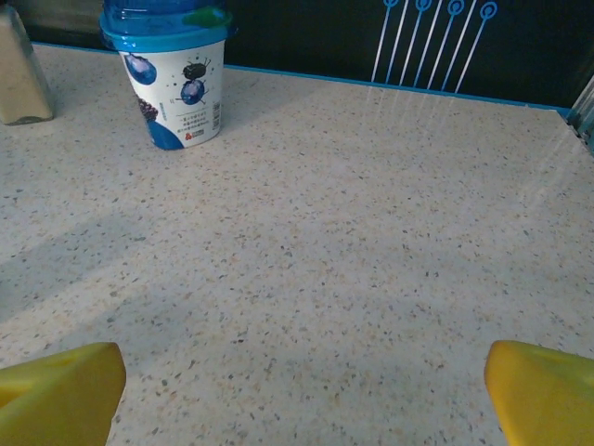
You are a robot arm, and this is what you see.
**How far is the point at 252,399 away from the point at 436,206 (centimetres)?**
~20.4 centimeters

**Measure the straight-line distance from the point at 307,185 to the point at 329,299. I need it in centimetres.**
~11.0 centimeters

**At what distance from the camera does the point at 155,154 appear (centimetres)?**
~31.2 centimeters

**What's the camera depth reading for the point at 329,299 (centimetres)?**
~22.5 centimeters

